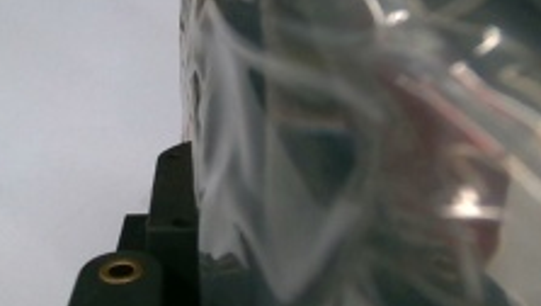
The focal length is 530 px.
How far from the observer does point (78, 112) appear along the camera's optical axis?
41.1cm

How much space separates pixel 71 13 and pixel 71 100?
0.378ft

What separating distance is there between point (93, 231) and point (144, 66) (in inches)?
6.50

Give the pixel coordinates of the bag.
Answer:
[442, 100]

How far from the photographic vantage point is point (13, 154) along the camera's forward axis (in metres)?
0.38

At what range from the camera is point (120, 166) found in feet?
1.26

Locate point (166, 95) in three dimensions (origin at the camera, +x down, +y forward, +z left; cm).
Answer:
(-4.8, 43.3, 8.7)

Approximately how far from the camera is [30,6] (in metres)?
0.48

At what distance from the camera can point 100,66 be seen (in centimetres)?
44.5

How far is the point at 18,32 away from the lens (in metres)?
0.46

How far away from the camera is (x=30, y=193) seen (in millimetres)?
361

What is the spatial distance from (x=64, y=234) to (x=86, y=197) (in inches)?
1.23

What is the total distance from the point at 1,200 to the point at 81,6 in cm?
22.5

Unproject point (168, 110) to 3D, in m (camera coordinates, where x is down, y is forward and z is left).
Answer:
(-0.035, 0.424, 0.083)

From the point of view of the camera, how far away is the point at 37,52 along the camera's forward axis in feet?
1.47
